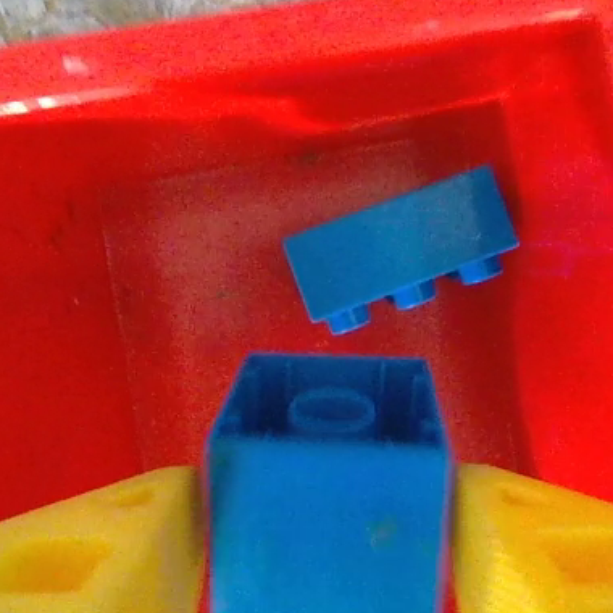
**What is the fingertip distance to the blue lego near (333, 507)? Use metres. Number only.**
0.014

